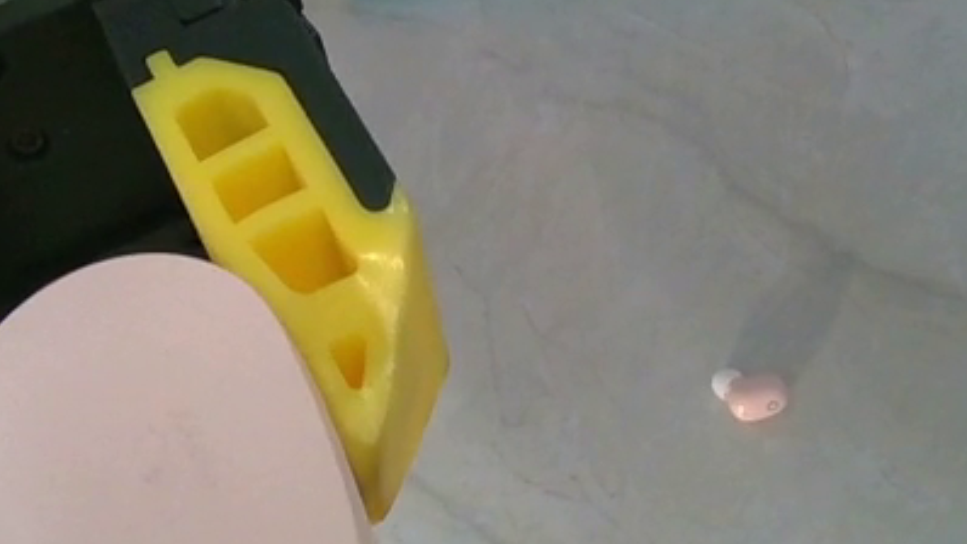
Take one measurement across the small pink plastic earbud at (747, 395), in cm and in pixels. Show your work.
Real span: about 2.5 cm
Edge pixels: (715, 395), (785, 395)
Span in the image = 785 - 715 = 70 px
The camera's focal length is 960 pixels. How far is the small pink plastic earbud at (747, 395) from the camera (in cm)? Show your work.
Depth = focal length * real span / span in the image = 960 * 2.5 / 70 = 34.3 cm
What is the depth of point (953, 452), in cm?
32.8
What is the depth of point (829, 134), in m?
0.407
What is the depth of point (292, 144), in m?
0.123
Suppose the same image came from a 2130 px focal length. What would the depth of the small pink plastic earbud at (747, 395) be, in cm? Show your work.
Depth = focal length * real span / span in the image = 2130 * 2.5 / 70 = 76.1 cm
